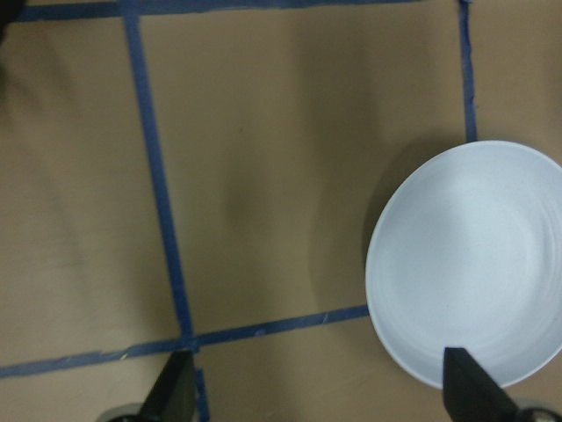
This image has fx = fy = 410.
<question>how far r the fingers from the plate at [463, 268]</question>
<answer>22.2 centimetres</answer>
